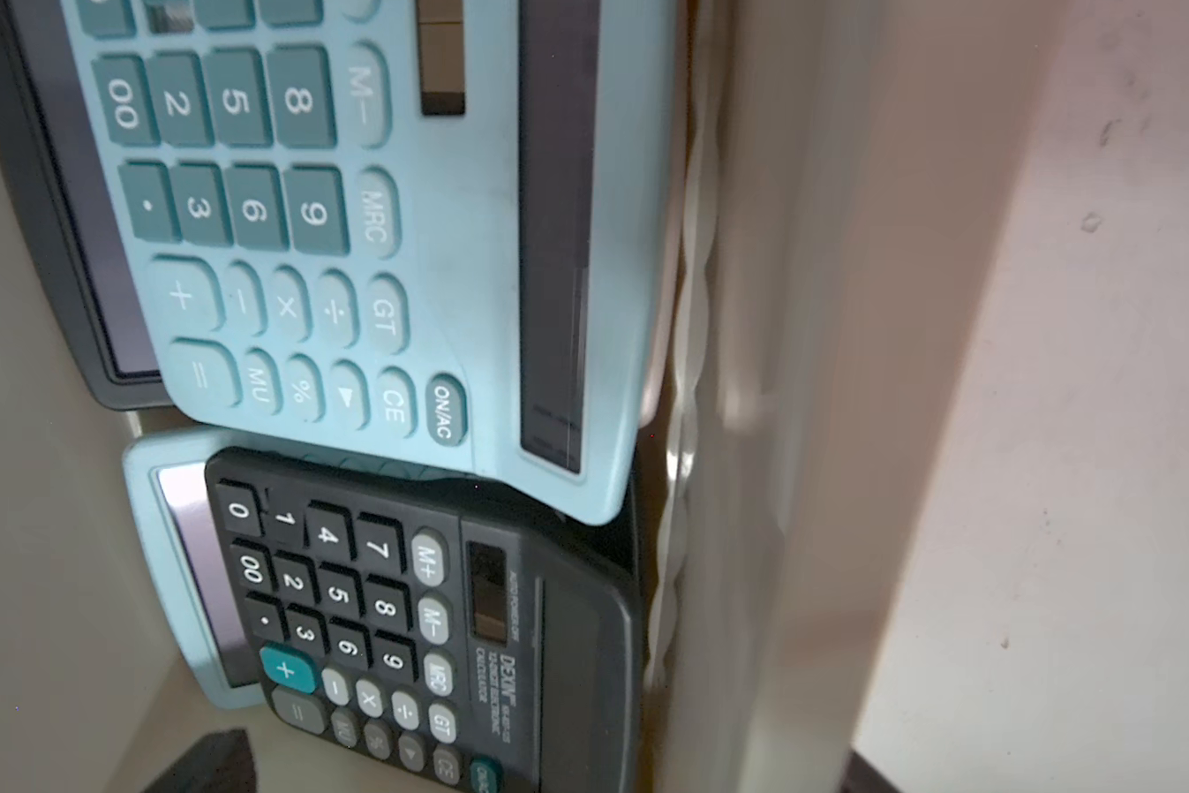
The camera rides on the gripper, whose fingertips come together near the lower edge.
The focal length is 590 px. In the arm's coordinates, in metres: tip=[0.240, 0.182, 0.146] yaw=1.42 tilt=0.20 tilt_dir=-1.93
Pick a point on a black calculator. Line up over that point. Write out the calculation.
Black calculator: pixel (438, 612)
Where the gripper would land: (585, 531)
Gap right in the image ≈ -0.043 m
Gap up in the image ≈ -0.033 m
Image right, in the arm's axes = (cos(yaw), sin(yaw)) = (cos(1.42), sin(1.42)) = (0.150, 0.989)
Image up, in the arm's axes = (-sin(yaw), cos(yaw)) = (-0.989, 0.150)
Move = gap right · image right + gap up · image up = -0.043 · (0.150, 0.989) + (-0.033) · (-0.989, 0.150) = (0.026, -0.047) m
Goal = tip + move = (0.240, 0.182) + (0.026, -0.047) = (0.266, 0.135) m
Length of the move = √(0.026² + (-0.047)²) = 0.054 m
Already lined up (within 0.02 m)? 0.054 ≥ 0.02, so no
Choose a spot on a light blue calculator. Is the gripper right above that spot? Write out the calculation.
Light blue calculator: pixel (379, 86)
Where the gripper would land: (585, 531)
Gap right in the image ≈ -0.046 m
Gap up in the image ≈ 0.096 m
Image right, in the arm's axes = (cos(yaw), sin(yaw)) = (cos(1.42), sin(1.42)) = (0.150, 0.989)
Image up, in the arm's axes = (-sin(yaw), cos(yaw)) = (-0.989, 0.150)
Move = gap right · image right + gap up · image up = -0.046 · (0.150, 0.989) + 0.096 · (-0.989, 0.150) = (-0.102, -0.031) m
Goal = tip + move = (0.240, 0.182) + (-0.102, -0.031) = (0.138, 0.151) m
Length of the move = √((-0.102)² + (-0.031)²) = 0.107 m
Lined up (within 0.02 m)? 0.107 ≥ 0.02, so no
